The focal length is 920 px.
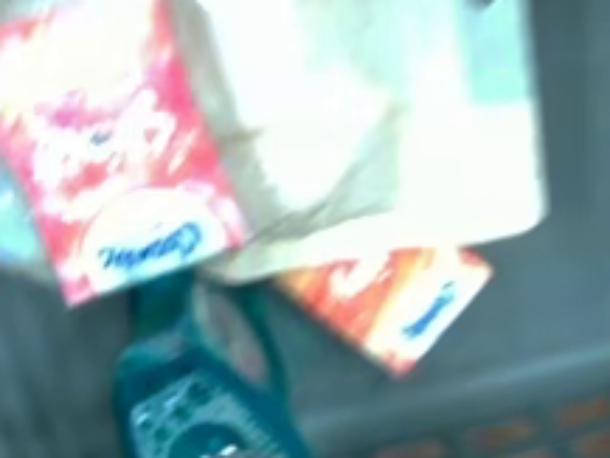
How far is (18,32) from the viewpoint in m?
0.240

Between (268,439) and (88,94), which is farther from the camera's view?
(88,94)

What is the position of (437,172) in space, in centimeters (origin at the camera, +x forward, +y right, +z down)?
(28.5, 4.2, -1.7)

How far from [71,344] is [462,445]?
0.149 m

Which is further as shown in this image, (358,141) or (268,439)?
(358,141)

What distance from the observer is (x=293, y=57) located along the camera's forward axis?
0.848 ft

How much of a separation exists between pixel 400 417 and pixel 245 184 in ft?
0.447

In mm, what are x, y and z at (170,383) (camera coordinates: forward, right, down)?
(217, -31, 37)

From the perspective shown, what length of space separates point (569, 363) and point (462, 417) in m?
0.050

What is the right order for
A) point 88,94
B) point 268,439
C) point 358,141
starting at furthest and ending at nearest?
point 358,141
point 88,94
point 268,439

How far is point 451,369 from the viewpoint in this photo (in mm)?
356

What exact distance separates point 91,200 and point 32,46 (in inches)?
1.58

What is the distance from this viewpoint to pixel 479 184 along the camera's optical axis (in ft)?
0.943

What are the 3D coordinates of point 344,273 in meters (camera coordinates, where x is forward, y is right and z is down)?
(0.314, 0.014, 0.016)

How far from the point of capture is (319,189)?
272 mm

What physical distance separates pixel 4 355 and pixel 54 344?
1.8cm

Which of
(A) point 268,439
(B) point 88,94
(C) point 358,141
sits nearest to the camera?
(A) point 268,439

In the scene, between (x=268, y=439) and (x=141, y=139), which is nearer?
(x=268, y=439)

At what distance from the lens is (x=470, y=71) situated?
271mm

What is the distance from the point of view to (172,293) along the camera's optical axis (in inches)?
10.15

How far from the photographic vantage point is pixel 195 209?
249mm

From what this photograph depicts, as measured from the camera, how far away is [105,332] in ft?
1.122

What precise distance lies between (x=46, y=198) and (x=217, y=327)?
0.181 ft
